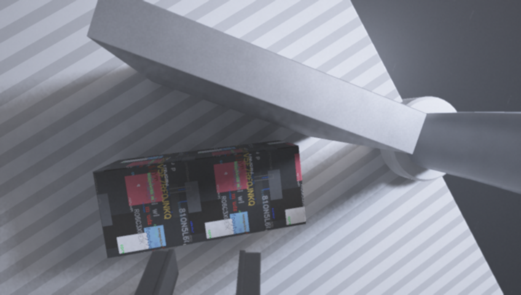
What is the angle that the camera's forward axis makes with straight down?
12 degrees
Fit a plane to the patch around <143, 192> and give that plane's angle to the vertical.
90 degrees
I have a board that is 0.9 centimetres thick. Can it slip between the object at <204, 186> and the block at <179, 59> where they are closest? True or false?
true
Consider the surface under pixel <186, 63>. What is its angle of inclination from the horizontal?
0 degrees
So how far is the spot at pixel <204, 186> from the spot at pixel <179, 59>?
11.8 centimetres
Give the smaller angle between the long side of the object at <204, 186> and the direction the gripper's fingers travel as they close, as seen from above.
7 degrees
